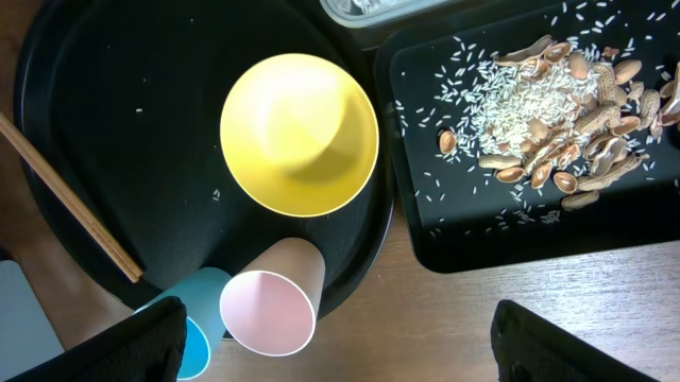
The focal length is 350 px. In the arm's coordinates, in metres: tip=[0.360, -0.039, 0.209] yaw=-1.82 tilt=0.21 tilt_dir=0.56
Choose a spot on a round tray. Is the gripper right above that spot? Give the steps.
Round tray: pixel (133, 64)
Going straight down, the gripper lands at: (374, 170)
Offset right in the image ≈ -0.220 m
Offset up in the image ≈ 0.083 m
Image right, in the arm's axes = (cos(yaw), sin(yaw)) = (cos(-1.82), sin(-1.82)) = (-0.247, -0.969)
Image up, in the arm's axes = (-sin(yaw), cos(yaw)) = (0.969, -0.247)
Move = offset right × image right + offset up × image up = -0.220 × (-0.247, -0.969) + 0.083 × (0.969, -0.247) = (0.135, 0.193) m
Target = tip + move = (0.360, -0.039) + (0.135, 0.193) = (0.495, 0.154) m
Distance to move = √(0.135² + 0.193²) = 0.236 m
Lined up (within 0.02 m)? 0.236 ≥ 0.02, so no
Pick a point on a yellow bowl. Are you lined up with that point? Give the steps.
Yellow bowl: pixel (299, 127)
Going straight down, the gripper lands at: (374, 170)
Offset right in the image ≈ -0.066 m
Offset up in the image ≈ 0.030 m
Image right, in the arm's axes = (cos(yaw), sin(yaw)) = (cos(-1.82), sin(-1.82)) = (-0.247, -0.969)
Image up, in the arm's axes = (-sin(yaw), cos(yaw)) = (0.969, -0.247)
Move = offset right × image right + offset up × image up = -0.066 × (-0.247, -0.969) + 0.030 × (0.969, -0.247) = (0.045, 0.057) m
Target = tip + move = (0.360, -0.039) + (0.045, 0.057) = (0.405, 0.018) m
Distance to move = √(0.045² + 0.057²) = 0.073 m
Lined up (within 0.02 m)? 0.073 ≥ 0.02, so no
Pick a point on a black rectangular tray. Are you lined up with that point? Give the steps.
Black rectangular tray: pixel (627, 221)
Going straight down, the gripper lands at: (374, 170)
Offset right in the image ≈ 0.200 m
Offset up in the image ≈ -0.038 m
Image right, in the arm's axes = (cos(yaw), sin(yaw)) = (cos(-1.82), sin(-1.82)) = (-0.247, -0.969)
Image up, in the arm's axes = (-sin(yaw), cos(yaw)) = (0.969, -0.247)
Move = offset right × image right + offset up × image up = 0.200 × (-0.247, -0.969) + (-0.038) × (0.969, -0.247) = (-0.086, -0.184) m
Target = tip + move = (0.360, -0.039) + (-0.086, -0.184) = (0.274, -0.223) m
Distance to move = √((-0.086)² + (-0.184)²) = 0.203 m
Lined up (within 0.02 m)? 0.203 ≥ 0.02, so no
